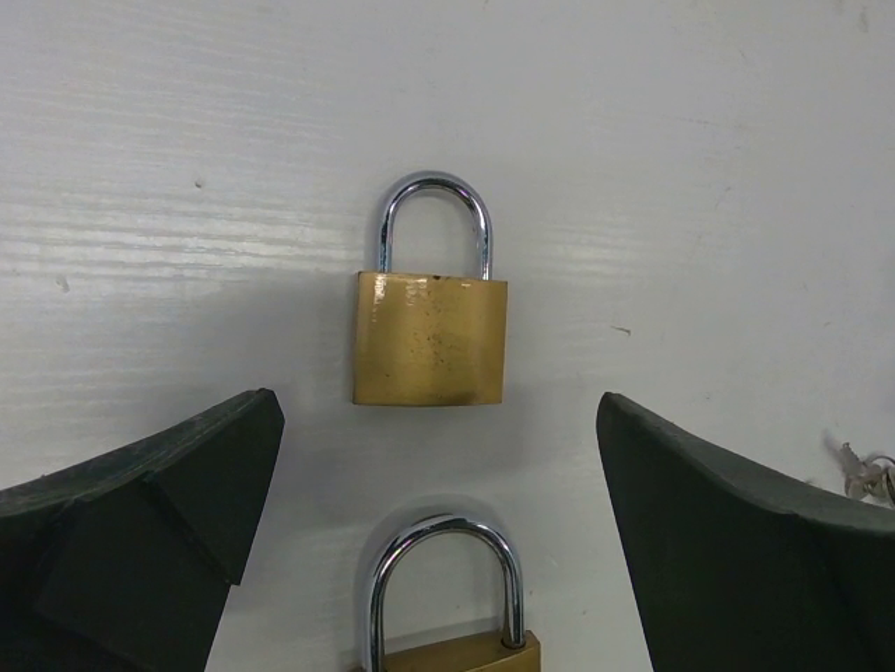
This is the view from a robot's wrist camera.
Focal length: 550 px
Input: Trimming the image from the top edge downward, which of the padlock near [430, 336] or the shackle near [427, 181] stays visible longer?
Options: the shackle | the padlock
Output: the padlock
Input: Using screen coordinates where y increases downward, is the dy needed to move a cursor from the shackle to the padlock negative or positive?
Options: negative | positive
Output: positive
